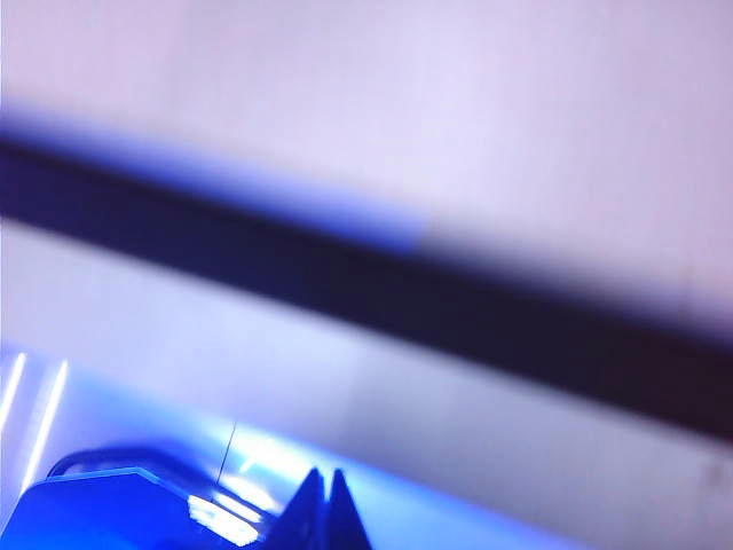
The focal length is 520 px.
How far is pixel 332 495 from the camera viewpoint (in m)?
0.087

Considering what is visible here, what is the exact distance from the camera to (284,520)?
0.264 feet
